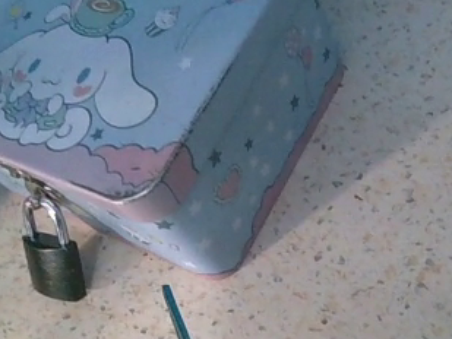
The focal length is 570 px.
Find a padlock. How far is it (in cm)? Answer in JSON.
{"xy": [53, 256], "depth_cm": 25.8}
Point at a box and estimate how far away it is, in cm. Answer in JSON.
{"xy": [149, 73], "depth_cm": 21.5}
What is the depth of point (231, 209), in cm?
22.6
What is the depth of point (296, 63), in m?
0.233
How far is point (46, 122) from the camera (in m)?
0.229
